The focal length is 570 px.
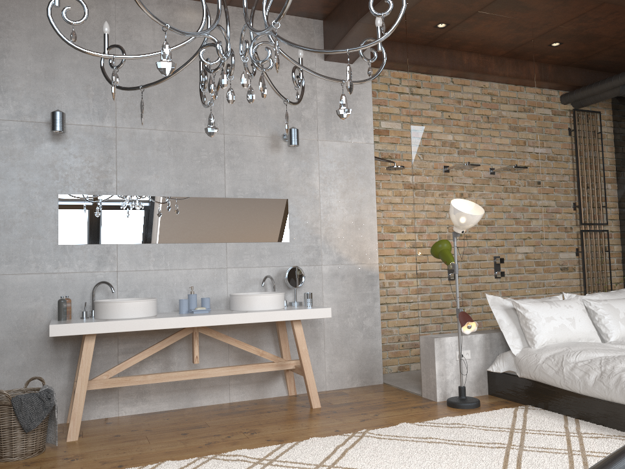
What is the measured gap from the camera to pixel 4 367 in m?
4.11

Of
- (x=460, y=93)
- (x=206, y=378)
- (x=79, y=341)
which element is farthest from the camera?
(x=460, y=93)

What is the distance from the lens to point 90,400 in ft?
14.2

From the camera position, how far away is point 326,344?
5.09 m

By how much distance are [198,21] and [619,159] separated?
4.30 metres

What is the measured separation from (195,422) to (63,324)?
116 cm

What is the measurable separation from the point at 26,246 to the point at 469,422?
133 inches

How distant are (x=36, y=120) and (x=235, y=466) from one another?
2917mm

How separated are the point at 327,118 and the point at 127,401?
2930 millimetres

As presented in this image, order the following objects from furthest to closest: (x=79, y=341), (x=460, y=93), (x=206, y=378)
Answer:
(x=460, y=93) → (x=206, y=378) → (x=79, y=341)

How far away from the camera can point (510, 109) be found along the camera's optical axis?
5.28 m

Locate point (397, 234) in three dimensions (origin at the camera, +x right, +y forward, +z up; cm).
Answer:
(89, 595, 0)

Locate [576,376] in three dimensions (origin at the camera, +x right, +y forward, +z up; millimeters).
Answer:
(1783, 3887, -961)

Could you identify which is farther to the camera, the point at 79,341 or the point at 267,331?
the point at 267,331

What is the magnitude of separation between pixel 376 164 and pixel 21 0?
342cm

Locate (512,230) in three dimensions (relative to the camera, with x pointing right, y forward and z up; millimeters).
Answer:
(1810, 5189, 32)

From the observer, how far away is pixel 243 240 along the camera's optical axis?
4852 millimetres

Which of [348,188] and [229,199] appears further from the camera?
[348,188]

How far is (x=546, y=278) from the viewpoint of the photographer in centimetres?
531

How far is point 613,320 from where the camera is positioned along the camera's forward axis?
4.78m

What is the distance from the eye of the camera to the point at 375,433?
3.68 metres

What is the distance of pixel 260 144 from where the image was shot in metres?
4.97

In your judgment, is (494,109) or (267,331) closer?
(267,331)
